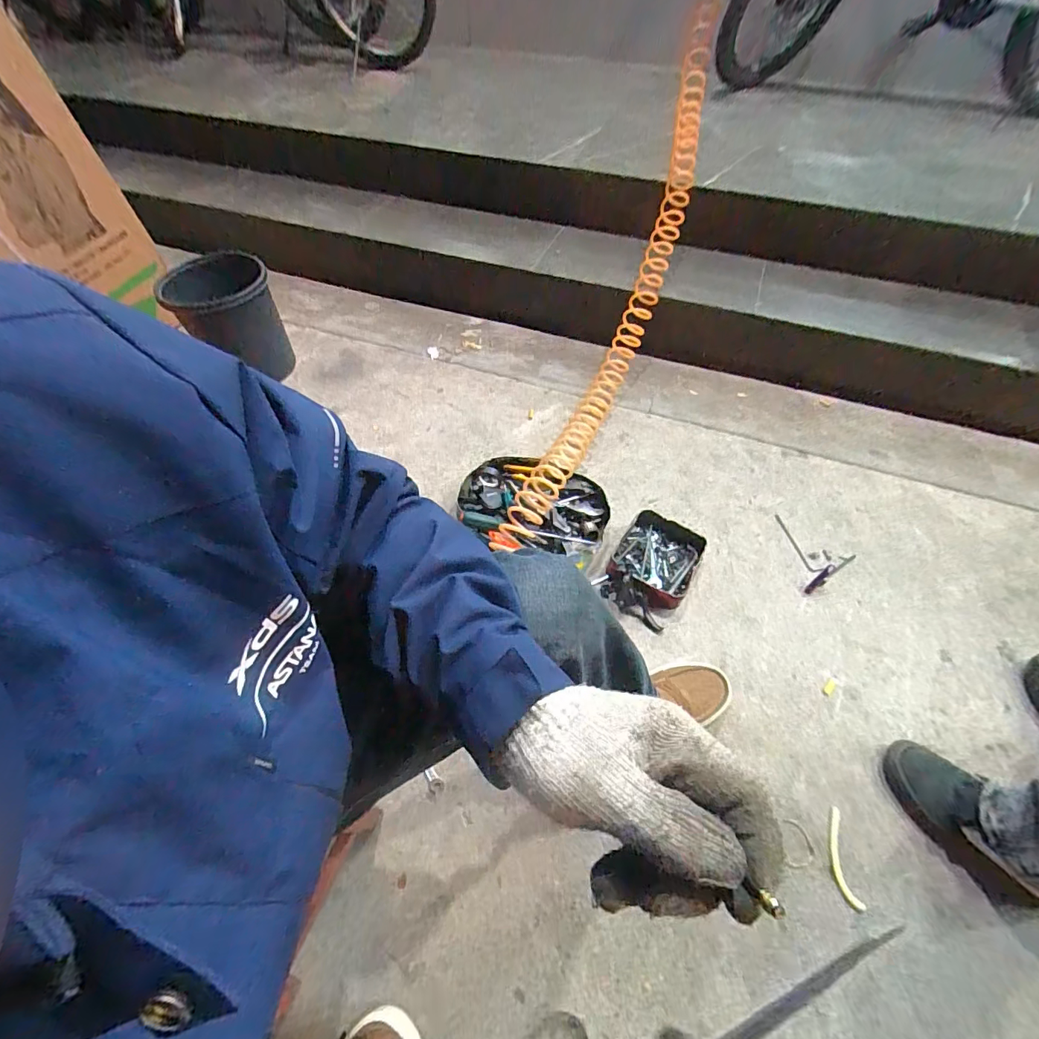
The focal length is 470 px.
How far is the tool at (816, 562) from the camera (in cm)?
94.3
